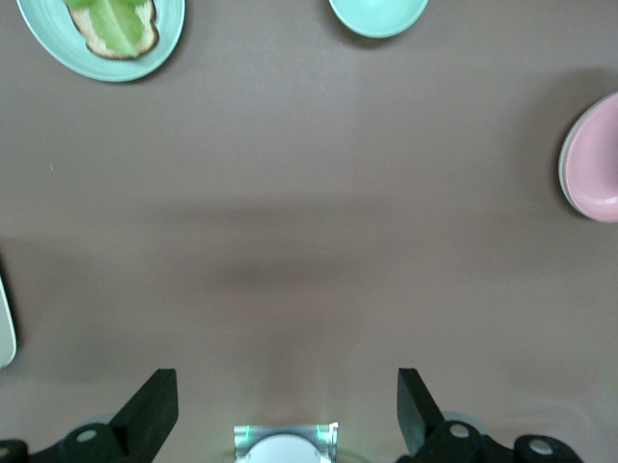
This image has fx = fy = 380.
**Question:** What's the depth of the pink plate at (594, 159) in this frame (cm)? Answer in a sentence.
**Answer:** In camera coordinates, the pink plate at (594, 159) has a depth of 58.4 centimeters.

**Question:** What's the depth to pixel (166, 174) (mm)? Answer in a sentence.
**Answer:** The distance from the camera to pixel (166, 174) is 548 millimeters.

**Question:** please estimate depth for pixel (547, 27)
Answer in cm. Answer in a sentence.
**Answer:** The camera is separated from pixel (547, 27) by 53.2 centimeters.

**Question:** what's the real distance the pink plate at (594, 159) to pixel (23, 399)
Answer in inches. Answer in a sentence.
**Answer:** The 3D distance between the pink plate at (594, 159) and pixel (23, 399) comes to 40.2 inches.

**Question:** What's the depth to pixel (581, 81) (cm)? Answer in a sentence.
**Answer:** In camera coordinates, pixel (581, 81) has a depth of 55.7 centimeters.

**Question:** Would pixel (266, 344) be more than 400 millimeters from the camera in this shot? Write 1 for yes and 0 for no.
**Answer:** 1

